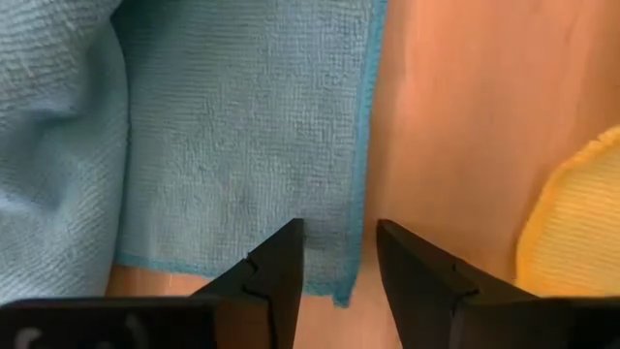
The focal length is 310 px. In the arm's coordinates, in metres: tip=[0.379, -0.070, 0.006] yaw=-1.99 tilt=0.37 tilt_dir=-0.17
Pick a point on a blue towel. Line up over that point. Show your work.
Blue towel: at (250, 69)
Going straight down, the gripper lands at: (341, 231)
Error right in the image ≈ -0.032 m
Error up in the image ≈ 0.057 m
Image right, in the arm's axes = (cos(yaw), sin(yaw)) = (cos(-1.99), sin(-1.99)) = (-0.407, -0.913)
Image up, in the arm's axes = (-sin(yaw), cos(yaw)) = (0.913, -0.407)
Move = error right * image right + error up * image up = -0.032 * (-0.407, -0.913) + 0.057 * (0.913, -0.407) = (0.065, 0.006) m
Target = tip + move = (0.379, -0.070) + (0.065, 0.006) = (0.444, -0.064) m
Length of the move = sqrt(0.065^2 + 0.006^2) = 0.065 m
Lined up to begin with (within 0.02 m)? 0.065 >= 0.02, so no
